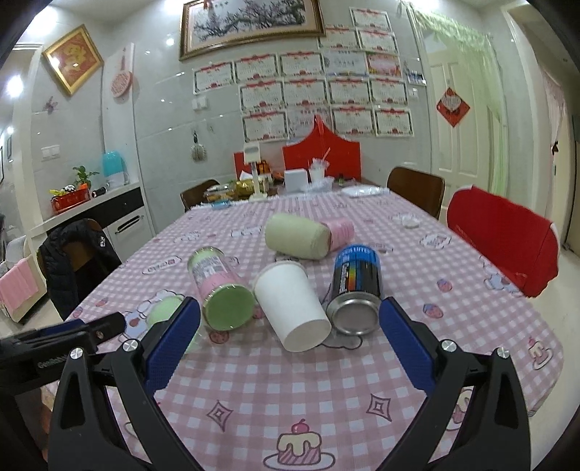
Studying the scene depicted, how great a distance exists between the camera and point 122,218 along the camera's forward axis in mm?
1158

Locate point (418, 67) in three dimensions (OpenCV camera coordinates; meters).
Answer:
(0.884, -1.143, 0.990)

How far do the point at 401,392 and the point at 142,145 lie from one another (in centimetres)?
178.2

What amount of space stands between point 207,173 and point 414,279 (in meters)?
1.349

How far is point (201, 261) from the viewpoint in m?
0.295

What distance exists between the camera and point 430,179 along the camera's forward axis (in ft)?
2.402

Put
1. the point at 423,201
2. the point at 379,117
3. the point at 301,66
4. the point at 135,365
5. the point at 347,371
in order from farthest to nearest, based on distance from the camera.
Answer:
the point at 379,117
the point at 301,66
the point at 423,201
the point at 347,371
the point at 135,365

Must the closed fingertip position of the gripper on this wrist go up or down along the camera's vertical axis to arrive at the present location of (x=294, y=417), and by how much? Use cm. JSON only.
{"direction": "down", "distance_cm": 11.9}

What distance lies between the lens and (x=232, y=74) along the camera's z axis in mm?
1091

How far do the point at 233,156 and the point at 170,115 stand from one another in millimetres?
555

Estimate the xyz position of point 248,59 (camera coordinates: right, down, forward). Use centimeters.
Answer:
(-24.9, -109.9, 104.8)

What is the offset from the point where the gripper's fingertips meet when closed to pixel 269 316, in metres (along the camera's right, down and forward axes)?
(-0.021, 0.049, 0.100)

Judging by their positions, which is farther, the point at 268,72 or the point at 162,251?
the point at 268,72

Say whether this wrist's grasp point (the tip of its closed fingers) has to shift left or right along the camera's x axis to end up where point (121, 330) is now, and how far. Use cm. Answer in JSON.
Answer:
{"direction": "left", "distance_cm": 13.2}

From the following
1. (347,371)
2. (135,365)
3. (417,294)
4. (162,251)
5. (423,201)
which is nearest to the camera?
(135,365)

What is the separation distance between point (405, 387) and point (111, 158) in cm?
181.2

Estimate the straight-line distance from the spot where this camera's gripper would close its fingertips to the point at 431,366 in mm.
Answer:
87

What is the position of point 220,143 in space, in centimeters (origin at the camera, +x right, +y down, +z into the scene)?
(-42.2, -58.0, 126.9)

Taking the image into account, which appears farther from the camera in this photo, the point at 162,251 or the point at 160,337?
the point at 162,251

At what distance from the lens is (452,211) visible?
0.591 metres

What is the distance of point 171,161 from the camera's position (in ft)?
4.295

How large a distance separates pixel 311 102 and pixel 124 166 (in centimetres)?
138.7

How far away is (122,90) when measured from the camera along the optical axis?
1004mm

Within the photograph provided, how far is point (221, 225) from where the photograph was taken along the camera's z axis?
2.095 feet

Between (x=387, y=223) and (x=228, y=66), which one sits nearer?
(x=387, y=223)

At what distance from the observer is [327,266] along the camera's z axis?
14.81 inches

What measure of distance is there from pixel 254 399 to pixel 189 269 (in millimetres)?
211
